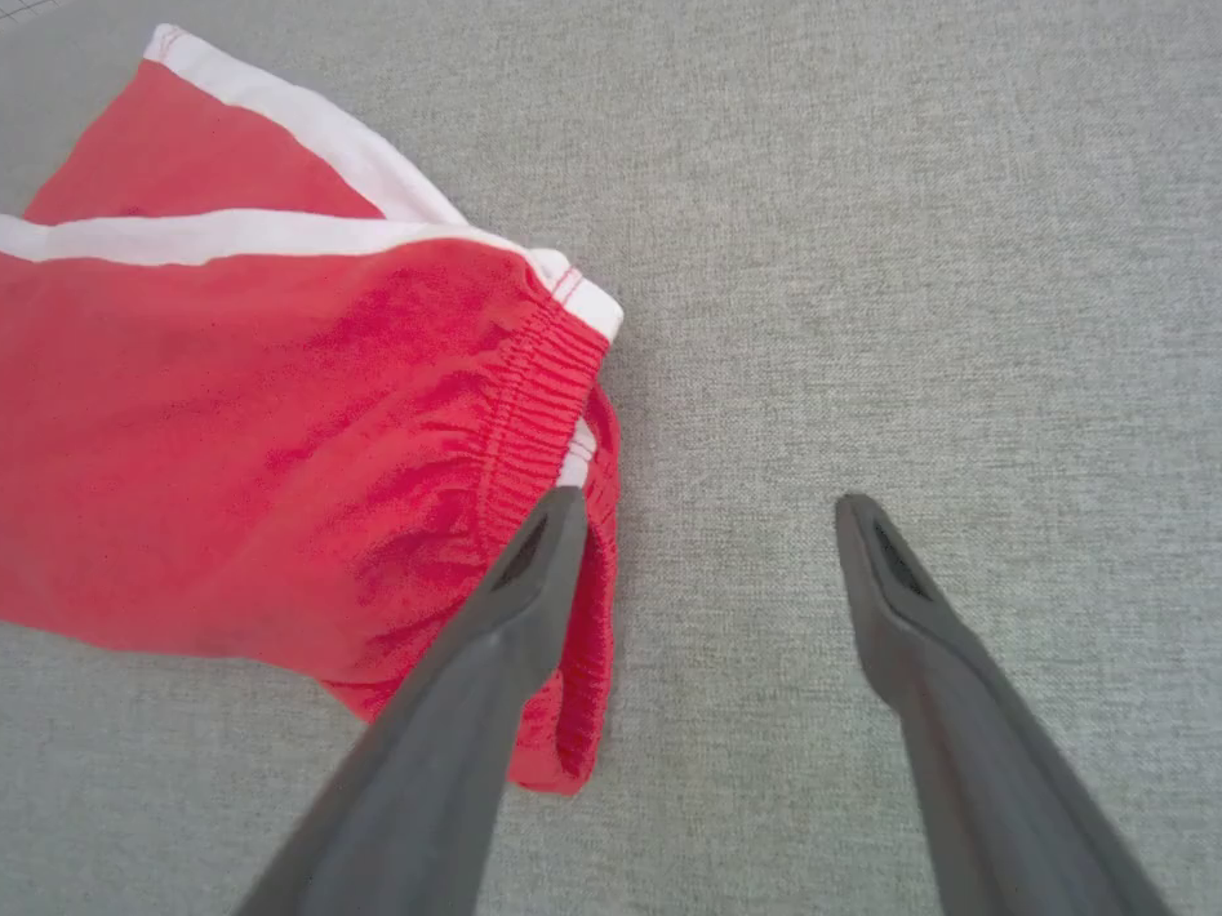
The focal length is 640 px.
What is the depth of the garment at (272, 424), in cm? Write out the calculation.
Real size ≈ 16.3 cm
Edges: (202, 655), (363, 126)
Size in the image = √((363 − 202)² + (655 − 126)²) = 553 px
Distance = focal length × real size ÷ size in the image = 640 × 16.3 ÷ 553 = 18.9 cm
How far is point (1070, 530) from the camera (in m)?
0.137
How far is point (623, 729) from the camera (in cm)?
15.1
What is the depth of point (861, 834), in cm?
13.6
